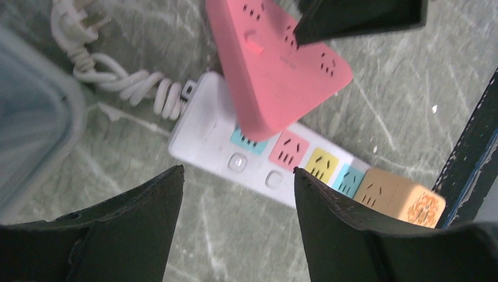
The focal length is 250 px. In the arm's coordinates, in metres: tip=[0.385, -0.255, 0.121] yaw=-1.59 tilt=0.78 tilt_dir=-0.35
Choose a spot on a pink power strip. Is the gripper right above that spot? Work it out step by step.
Pink power strip: pixel (284, 76)
Where the gripper would land: (214, 149)
Offset right in the picture ~ 0.050 m
Offset up in the picture ~ 0.061 m
Picture right, in the arm's axes = (cos(yaw), sin(yaw)) = (cos(-1.59), sin(-1.59)) = (-0.019, -1.000)
Picture up, in the arm's axes = (-sin(yaw), cos(yaw)) = (1.000, -0.019)
Move = offset right * picture right + offset up * picture up = 0.050 * (-0.019, -1.000) + 0.061 * (1.000, -0.019) = (0.060, -0.051) m
Target = tip + move = (0.385, -0.255) + (0.060, -0.051) = (0.445, -0.306) m
Length of the move = sqrt(0.060**2 + (-0.051)**2) = 0.079 m
Lined up (within 0.02 m)? 0.079 >= 0.02, so no
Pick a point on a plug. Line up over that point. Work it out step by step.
Plug: pixel (393, 195)
Where the gripper would land: (214, 149)
Offset right in the picture ~ 0.166 m
Offset up in the picture ~ -0.046 m
Picture right, in the arm's axes = (cos(yaw), sin(yaw)) = (cos(-1.59), sin(-1.59)) = (-0.019, -1.000)
Picture up, in the arm's axes = (-sin(yaw), cos(yaw)) = (1.000, -0.019)
Move = offset right * picture right + offset up * picture up = 0.166 * (-0.019, -1.000) + (-0.046) * (1.000, -0.019) = (-0.049, -0.165) m
Target = tip + move = (0.385, -0.255) + (-0.049, -0.165) = (0.336, -0.420) m
Length of the move = sqrt((-0.049)**2 + (-0.165)**2) = 0.172 m
Lined up already (within 0.02 m)? 0.172 >= 0.02, so no
